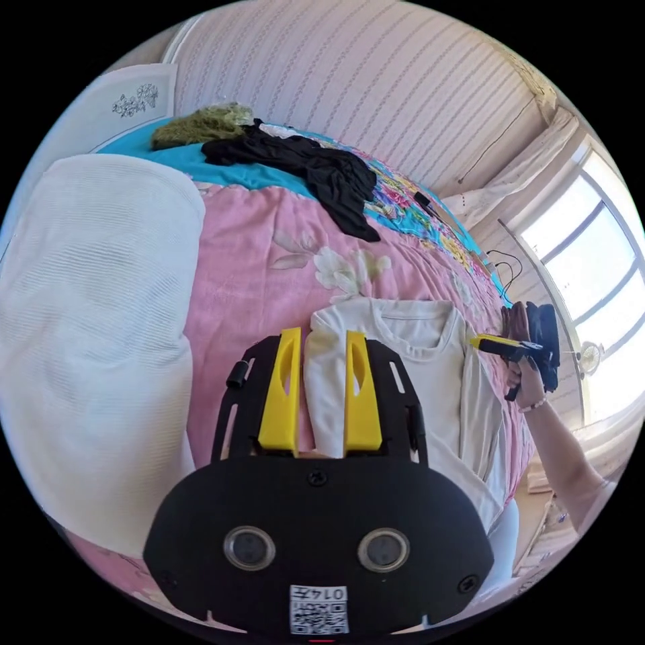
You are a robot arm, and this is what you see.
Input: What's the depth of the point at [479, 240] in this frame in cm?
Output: It's about 144.8 cm away.
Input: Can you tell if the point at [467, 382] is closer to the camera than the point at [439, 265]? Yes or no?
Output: yes
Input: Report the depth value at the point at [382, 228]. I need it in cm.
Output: Maybe 45.8 cm.
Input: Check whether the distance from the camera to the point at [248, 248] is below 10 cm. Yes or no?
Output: no
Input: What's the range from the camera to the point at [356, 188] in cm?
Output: About 51.8 cm.
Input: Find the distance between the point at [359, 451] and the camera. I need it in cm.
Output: About 6.0 cm.
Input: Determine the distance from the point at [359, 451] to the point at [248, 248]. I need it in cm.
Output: They're about 26.7 cm apart.
